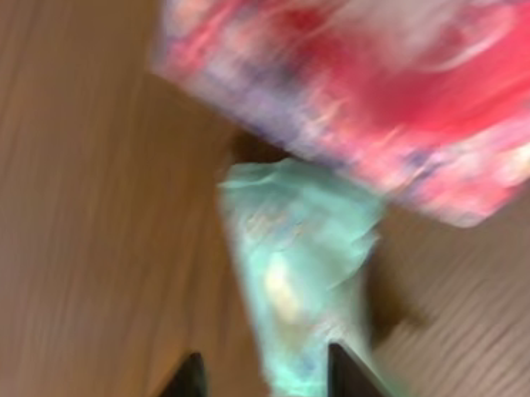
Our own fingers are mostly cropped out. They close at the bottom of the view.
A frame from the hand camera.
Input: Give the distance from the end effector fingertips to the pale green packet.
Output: about 3.6 inches
